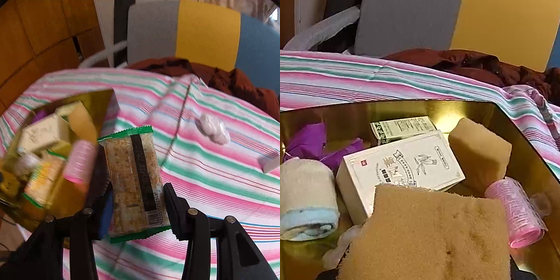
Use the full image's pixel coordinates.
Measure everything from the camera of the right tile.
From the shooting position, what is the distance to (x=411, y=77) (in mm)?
470

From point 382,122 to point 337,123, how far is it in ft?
0.171

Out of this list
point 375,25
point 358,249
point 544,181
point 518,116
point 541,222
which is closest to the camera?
point 358,249

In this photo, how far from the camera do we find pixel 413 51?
782 millimetres

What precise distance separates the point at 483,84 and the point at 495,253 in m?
0.458

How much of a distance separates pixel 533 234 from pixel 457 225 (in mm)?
156

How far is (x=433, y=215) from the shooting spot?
0.097m

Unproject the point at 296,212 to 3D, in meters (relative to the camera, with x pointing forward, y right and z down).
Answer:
(0.188, -0.098, 0.055)

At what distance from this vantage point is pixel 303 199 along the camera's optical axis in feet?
0.639

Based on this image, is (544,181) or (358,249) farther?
(544,181)

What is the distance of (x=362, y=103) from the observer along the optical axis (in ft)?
0.968

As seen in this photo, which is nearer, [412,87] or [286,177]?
[286,177]

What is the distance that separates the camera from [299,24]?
1307 mm

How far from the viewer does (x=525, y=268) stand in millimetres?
213

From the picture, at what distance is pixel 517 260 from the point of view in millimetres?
218

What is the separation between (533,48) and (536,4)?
0.577 feet

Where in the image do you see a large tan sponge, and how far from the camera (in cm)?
[428,276], 7.9 cm

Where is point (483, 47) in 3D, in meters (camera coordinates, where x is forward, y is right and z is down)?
(0.941, 0.236, -0.355)
